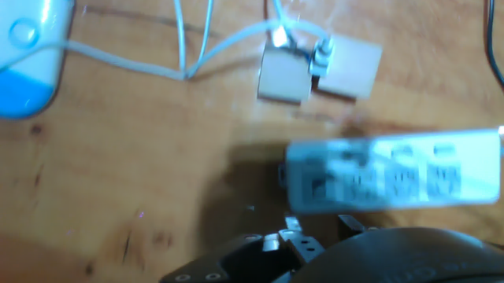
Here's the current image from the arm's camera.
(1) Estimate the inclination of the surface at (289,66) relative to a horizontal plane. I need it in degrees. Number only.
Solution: 1
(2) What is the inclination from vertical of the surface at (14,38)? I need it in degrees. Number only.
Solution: 82
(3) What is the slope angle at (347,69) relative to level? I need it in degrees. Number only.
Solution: 2
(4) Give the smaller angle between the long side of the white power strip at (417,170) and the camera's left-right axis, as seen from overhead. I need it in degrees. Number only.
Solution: 4
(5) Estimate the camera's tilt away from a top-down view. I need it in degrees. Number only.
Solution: 6
